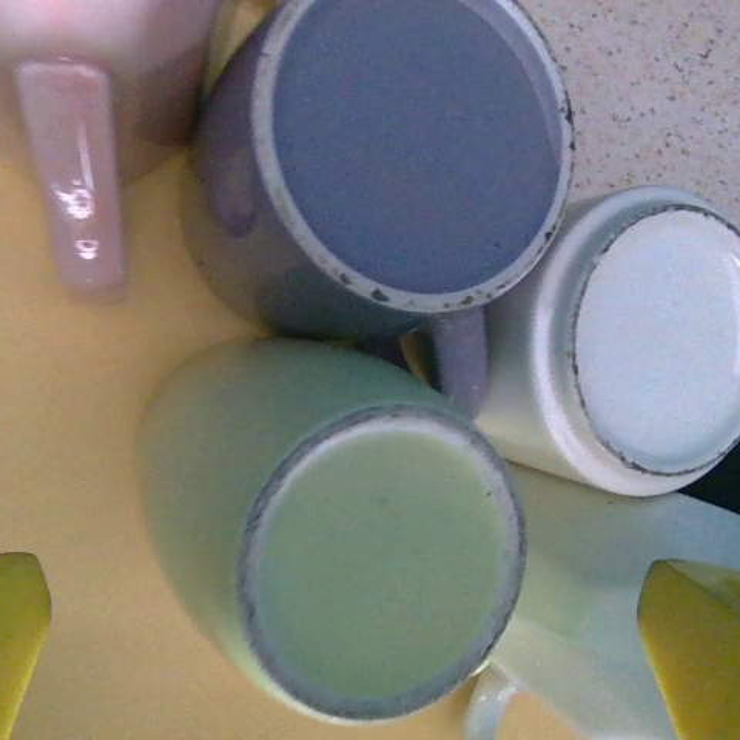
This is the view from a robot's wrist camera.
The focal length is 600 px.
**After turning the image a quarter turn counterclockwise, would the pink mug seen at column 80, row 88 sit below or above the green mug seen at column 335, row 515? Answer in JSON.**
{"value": "below"}

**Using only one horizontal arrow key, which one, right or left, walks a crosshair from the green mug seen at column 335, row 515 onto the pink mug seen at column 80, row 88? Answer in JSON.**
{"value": "left"}

